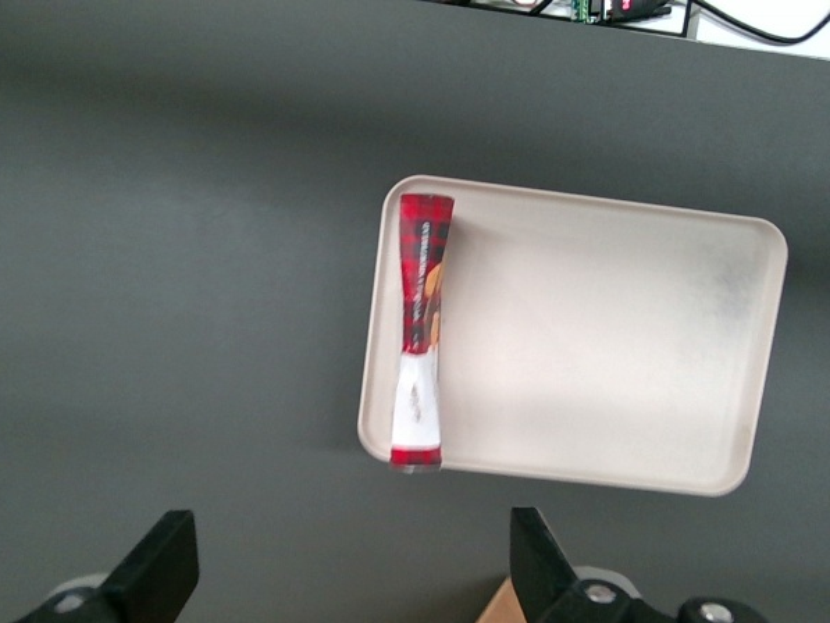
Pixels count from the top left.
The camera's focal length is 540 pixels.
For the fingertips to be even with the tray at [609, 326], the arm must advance 0.349 metres.
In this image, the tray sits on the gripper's right.
